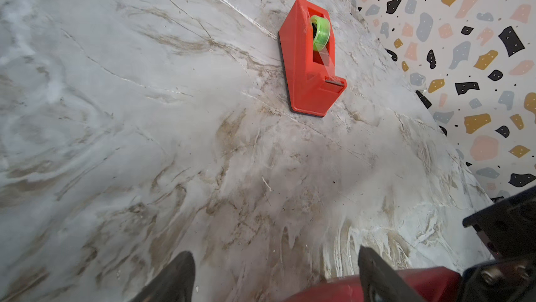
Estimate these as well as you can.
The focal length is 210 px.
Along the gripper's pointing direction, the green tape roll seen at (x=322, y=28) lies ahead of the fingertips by 26.3 centimeters.
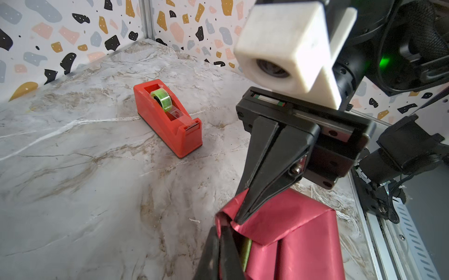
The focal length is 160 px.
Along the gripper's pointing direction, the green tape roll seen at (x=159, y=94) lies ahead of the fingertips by 23.9 centimeters.
